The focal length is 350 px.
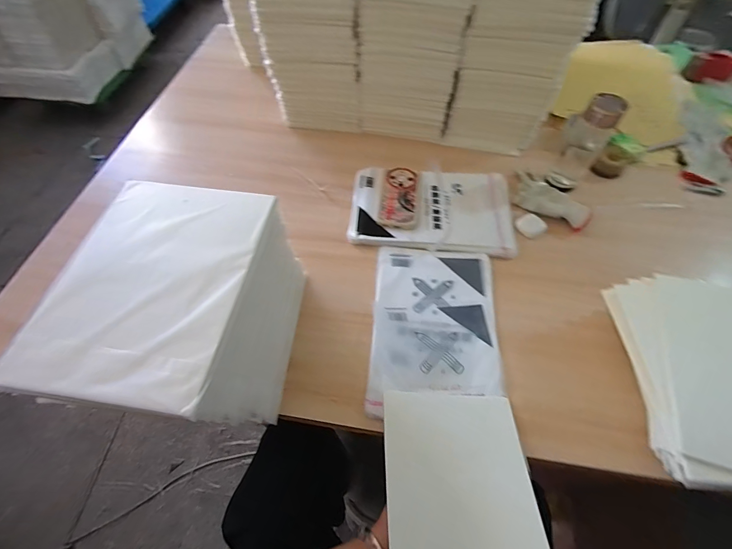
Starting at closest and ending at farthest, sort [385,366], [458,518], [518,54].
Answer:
[458,518]
[385,366]
[518,54]

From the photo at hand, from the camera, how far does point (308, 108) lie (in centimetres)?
86.6

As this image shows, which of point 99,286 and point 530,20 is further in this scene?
point 530,20

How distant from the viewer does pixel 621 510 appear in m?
0.888

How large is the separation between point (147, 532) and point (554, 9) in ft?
5.332

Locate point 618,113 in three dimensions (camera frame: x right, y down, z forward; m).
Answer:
(0.447, -0.286, 0.650)

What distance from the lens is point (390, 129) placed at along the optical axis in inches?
35.20

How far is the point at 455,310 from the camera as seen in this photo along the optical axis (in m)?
0.631

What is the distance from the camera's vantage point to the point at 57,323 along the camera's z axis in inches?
12.52

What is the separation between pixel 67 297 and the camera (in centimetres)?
33.5

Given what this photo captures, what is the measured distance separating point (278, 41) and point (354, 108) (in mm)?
215

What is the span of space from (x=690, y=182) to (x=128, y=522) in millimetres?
1745

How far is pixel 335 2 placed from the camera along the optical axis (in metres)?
0.678

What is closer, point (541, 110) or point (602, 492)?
point (541, 110)

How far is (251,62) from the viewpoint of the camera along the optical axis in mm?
1046

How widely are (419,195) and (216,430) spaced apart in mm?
1078

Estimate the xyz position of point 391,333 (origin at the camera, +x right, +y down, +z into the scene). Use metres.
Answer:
(0.041, 0.099, 0.593)

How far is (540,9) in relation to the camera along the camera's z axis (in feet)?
1.992

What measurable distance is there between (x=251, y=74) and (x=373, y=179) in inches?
23.52

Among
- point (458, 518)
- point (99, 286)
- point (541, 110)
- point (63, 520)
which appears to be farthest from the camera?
point (63, 520)

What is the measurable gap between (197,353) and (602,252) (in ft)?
2.410

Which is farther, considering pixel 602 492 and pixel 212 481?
pixel 212 481

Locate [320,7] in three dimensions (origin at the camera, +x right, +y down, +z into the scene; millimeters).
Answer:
(-90, -515, 686)
